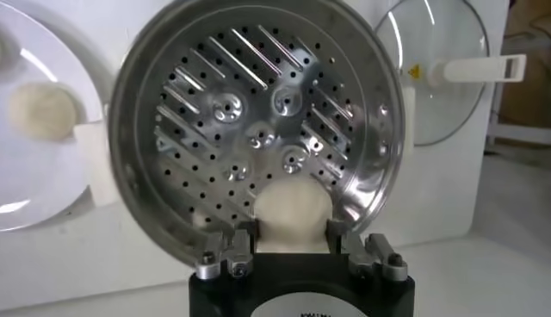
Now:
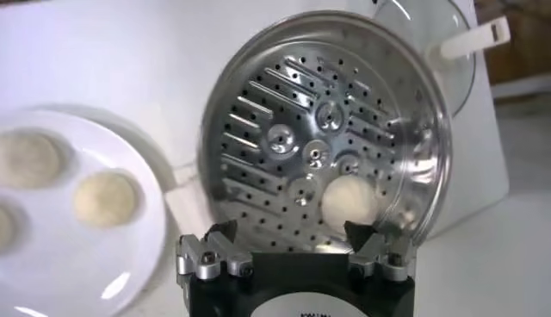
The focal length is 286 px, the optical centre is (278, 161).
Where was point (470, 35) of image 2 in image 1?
[481, 63]
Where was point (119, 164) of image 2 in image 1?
[64, 79]
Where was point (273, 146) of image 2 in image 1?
[217, 113]
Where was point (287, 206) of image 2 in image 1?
[216, 177]
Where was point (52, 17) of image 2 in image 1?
out of view
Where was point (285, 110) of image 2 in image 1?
[240, 79]
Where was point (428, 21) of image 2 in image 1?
[449, 34]
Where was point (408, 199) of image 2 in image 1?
[341, 210]
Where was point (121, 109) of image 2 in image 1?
[86, 24]
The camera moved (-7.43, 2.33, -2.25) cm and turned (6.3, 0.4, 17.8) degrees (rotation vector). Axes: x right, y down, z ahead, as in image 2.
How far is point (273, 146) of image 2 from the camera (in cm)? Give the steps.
Same point in image 1: (217, 113)
Lens distortion: small
Corrected for the turn = (217, 113) rotated by (-6.3, -0.4, -17.8) degrees = (209, 165)
Parallax in x = 209 - 273 = -64 px
Pixels from centre = 209 - 278 = -69 px
Depth = (focal length * move right - pixels from centre * move ahead) / parallax = (286 * (-7.43) - (-69) * (-2.25)) / (-64) = (-2124.98 - 155.25) / (-64) = -2280.23 / (-64) = 35.6 cm
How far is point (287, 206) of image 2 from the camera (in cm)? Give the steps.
Same point in image 1: (216, 177)
Lens distortion: small
Corrected for the turn = (216, 177) rotated by (-6.3, -0.4, -17.8) degrees = (226, 227)
Parallax in x = 226 - 287 = -61 px
Pixels from centre = 226 - 278 = -52 px
Depth = (focal length * move right - pixels from centre * move ahead) / parallax = (286 * (-7.43) - (-52) * (-2.25)) / (-61) = (-2124.98 - 117) / (-61) = -2241.98 / (-61) = 36.8 cm
